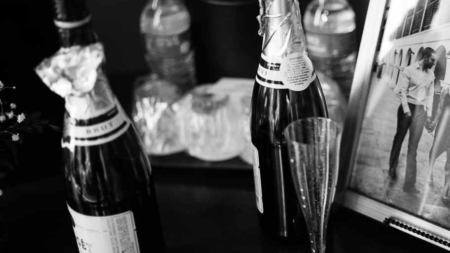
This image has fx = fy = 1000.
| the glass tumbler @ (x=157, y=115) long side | 9.7 cm. |
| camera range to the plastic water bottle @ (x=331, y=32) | 122.0 cm. |
